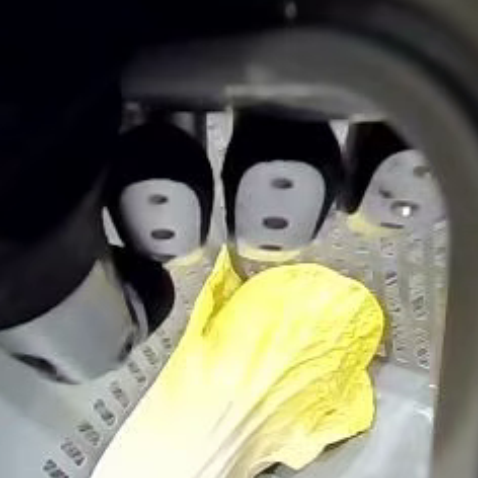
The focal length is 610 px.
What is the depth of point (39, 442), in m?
0.30
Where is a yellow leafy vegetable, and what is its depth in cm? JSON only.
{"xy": [264, 385], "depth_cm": 29.9}
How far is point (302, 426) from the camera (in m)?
0.31
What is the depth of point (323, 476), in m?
0.32
